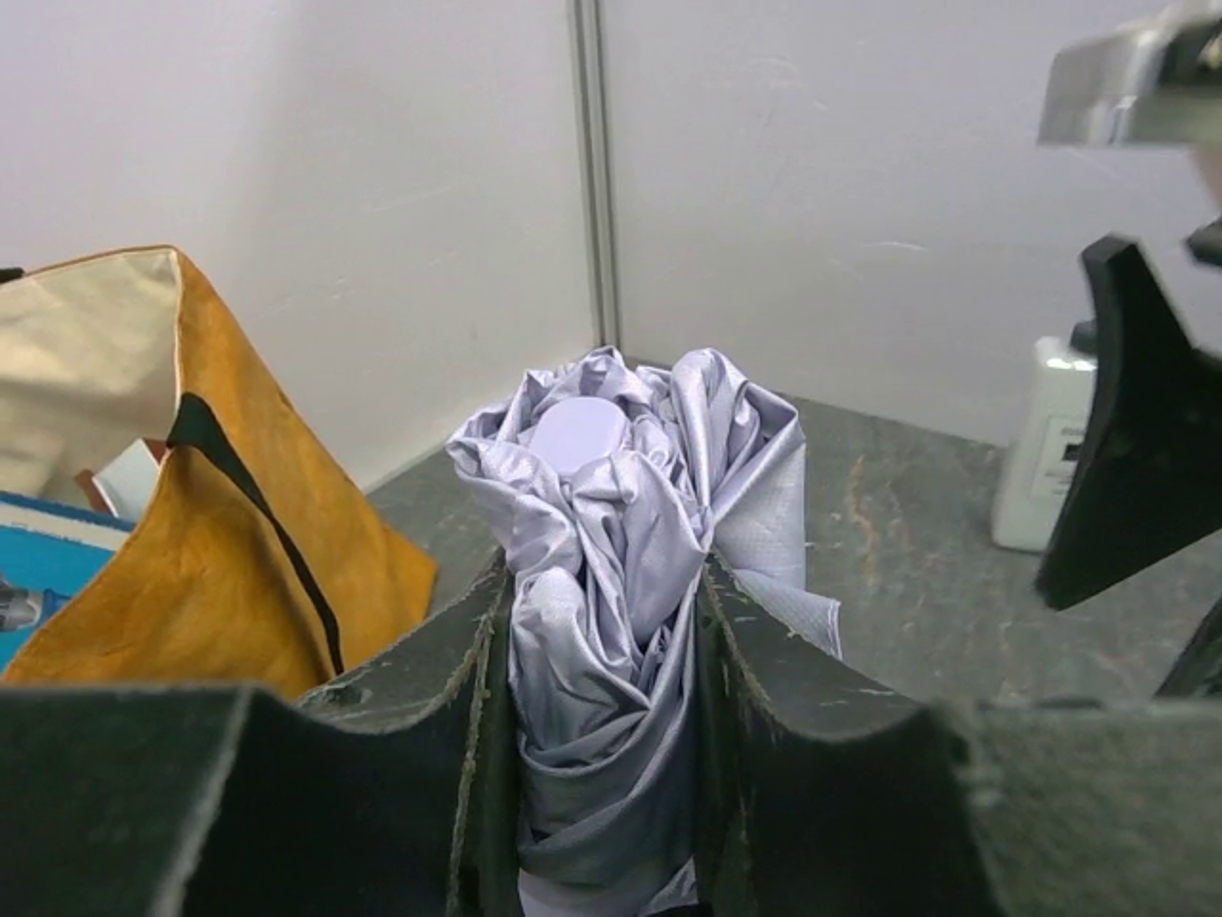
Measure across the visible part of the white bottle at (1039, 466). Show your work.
Physical size: about 17.8 cm
Edge pixels: (1017, 550), (1077, 324)
Size in the image = sqrt((1077 - 1017)^2 + (550 - 324)^2) = 234 px
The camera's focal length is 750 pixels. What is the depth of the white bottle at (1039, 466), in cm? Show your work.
Depth = focal length * physical size / size in the image = 750 * 17.8 / 234 = 57.1 cm
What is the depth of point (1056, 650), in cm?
49.4
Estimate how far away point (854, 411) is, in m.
0.789
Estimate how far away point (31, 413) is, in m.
0.442
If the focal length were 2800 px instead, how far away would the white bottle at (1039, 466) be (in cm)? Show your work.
Depth = focal length * physical size / size in the image = 2800 * 17.8 / 234 = 213.0 cm
